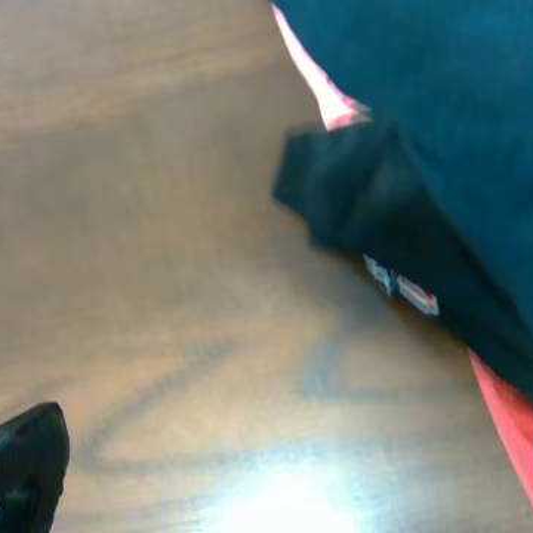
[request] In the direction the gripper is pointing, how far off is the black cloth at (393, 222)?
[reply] approx. 6.4 inches
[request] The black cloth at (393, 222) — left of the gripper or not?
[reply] no
